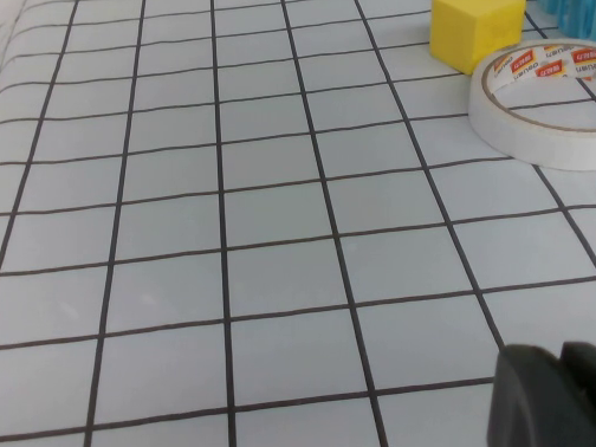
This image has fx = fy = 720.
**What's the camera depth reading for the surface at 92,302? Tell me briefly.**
About 295 mm.

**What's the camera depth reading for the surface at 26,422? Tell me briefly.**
About 253 mm.

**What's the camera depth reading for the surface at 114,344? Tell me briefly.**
About 278 mm.

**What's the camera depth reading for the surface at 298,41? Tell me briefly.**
About 463 mm.

